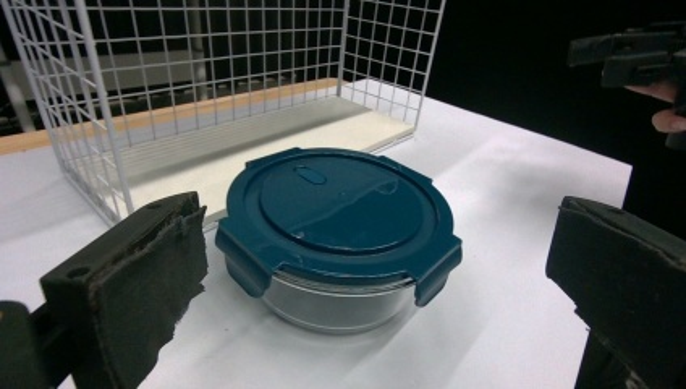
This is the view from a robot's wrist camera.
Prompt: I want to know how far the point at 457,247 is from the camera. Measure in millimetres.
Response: 208 millimetres

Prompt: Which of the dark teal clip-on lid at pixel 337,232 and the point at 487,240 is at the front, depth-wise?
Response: the dark teal clip-on lid at pixel 337,232

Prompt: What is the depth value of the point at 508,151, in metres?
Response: 0.520 metres

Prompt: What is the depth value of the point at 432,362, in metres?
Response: 0.214 metres

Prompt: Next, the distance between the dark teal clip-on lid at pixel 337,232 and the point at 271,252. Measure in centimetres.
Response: 4.0 centimetres

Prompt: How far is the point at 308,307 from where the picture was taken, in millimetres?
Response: 205 millimetres

